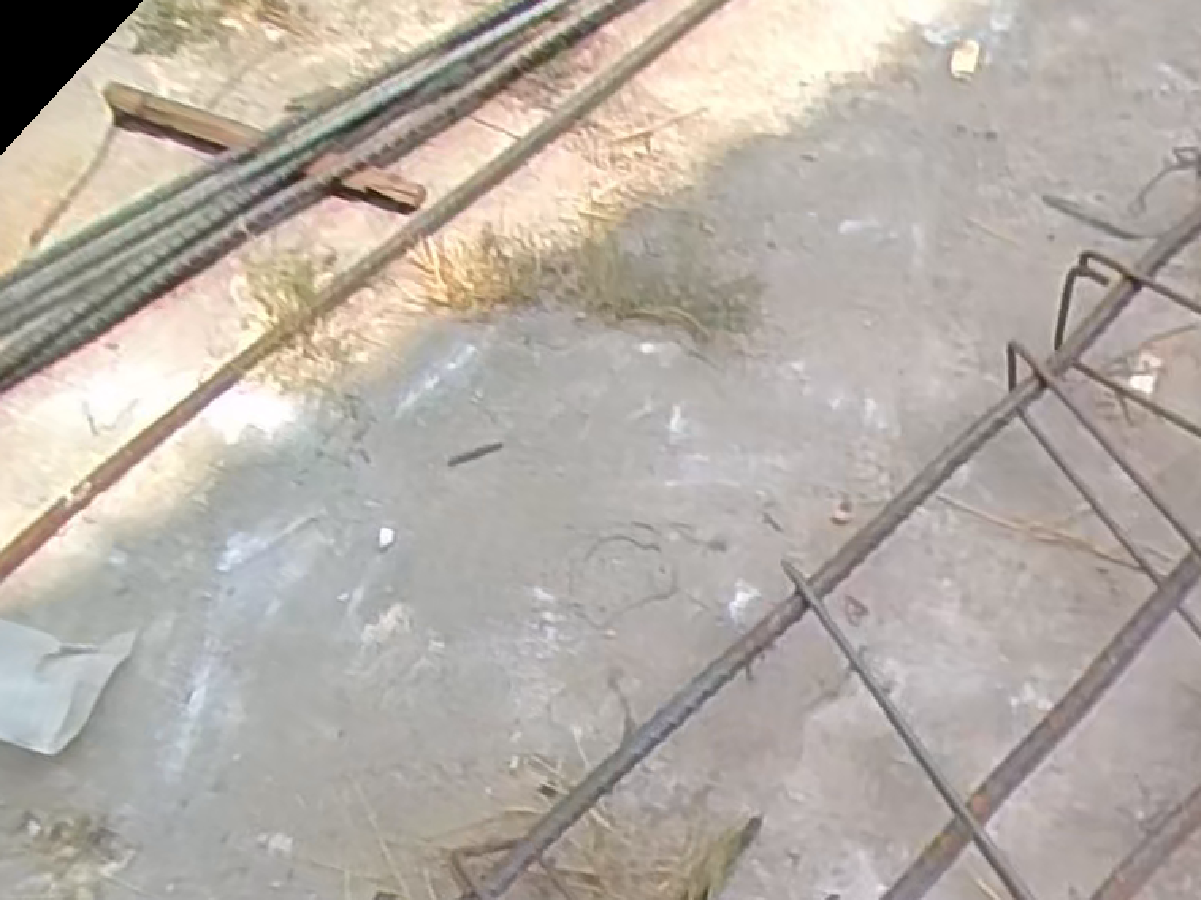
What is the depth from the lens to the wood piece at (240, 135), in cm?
76.0
